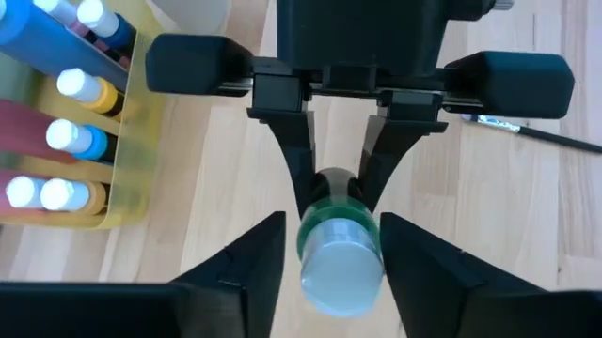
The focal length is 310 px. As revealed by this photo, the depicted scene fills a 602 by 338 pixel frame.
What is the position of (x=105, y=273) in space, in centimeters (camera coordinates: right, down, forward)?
(-22.5, 11.6, 34.3)

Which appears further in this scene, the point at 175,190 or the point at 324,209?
the point at 175,190

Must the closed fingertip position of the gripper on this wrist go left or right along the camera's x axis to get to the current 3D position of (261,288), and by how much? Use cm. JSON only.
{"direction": "left", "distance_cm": 2.0}

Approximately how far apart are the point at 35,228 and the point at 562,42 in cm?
63.7

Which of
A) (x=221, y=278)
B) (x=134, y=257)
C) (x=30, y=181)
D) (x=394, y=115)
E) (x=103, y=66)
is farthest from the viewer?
(x=134, y=257)

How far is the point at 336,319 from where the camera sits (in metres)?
0.304

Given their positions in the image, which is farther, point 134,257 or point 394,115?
point 134,257

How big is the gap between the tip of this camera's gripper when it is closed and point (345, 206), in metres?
0.008

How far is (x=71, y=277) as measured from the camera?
0.347 meters

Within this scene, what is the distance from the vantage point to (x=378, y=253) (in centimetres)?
9.3

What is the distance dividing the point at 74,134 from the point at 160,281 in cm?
17.3

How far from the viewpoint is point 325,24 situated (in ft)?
0.276

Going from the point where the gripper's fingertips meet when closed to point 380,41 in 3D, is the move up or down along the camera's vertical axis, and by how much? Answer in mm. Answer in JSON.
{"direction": "up", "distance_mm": 55}

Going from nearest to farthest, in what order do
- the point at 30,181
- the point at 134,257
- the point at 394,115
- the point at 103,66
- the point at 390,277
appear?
1. the point at 390,277
2. the point at 394,115
3. the point at 30,181
4. the point at 103,66
5. the point at 134,257

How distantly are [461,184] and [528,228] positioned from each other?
0.074m

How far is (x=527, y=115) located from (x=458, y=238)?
0.675 feet

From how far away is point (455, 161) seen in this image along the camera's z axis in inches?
12.39

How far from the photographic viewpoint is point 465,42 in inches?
13.17

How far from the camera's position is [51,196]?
0.255m

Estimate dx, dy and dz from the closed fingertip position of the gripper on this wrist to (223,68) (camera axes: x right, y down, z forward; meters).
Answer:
(-0.046, -0.066, 0.027)

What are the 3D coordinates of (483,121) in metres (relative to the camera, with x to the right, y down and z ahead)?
(0.187, -0.053, 0.315)

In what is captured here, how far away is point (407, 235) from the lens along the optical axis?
0.084 meters

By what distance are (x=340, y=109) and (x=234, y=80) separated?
0.666 ft

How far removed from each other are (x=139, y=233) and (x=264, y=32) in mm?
280

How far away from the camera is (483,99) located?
0.127m

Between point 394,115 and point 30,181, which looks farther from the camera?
point 30,181

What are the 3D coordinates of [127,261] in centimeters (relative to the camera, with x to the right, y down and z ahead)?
(-20.0, 10.2, 34.2)
